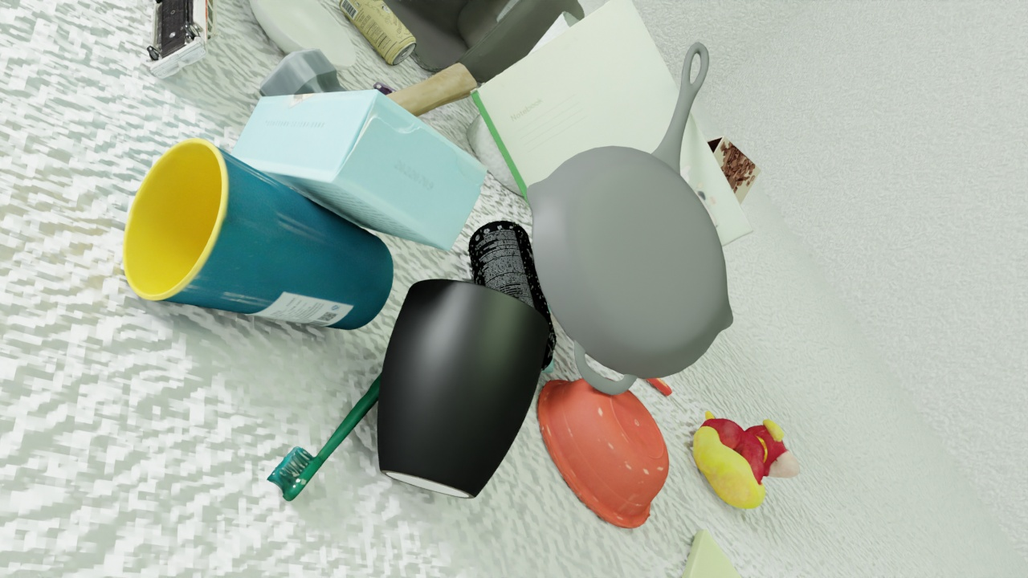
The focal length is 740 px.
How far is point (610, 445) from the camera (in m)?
0.547
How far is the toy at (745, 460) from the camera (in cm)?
74.3
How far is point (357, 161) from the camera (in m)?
0.391
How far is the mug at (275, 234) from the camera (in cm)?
38.5
